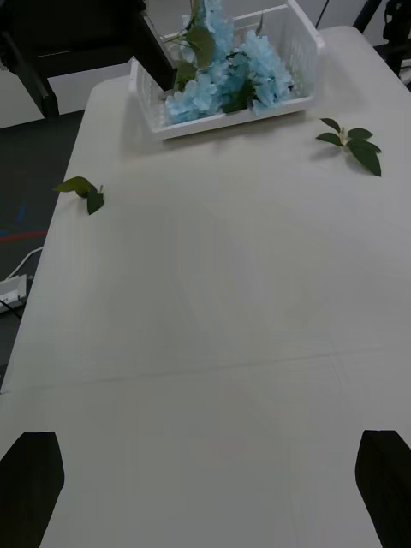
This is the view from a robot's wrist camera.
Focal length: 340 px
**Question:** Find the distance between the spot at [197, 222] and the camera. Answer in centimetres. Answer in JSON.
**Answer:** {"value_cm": 56.6}

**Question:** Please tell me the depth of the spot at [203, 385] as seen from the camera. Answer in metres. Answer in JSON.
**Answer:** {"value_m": 0.404}

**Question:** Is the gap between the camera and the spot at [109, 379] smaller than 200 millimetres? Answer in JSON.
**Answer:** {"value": false}

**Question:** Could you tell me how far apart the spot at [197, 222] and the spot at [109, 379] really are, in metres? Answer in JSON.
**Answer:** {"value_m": 0.284}

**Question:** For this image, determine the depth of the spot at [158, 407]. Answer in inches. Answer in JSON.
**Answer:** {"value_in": 15.7}

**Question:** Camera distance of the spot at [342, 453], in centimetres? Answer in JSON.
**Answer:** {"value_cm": 33.7}

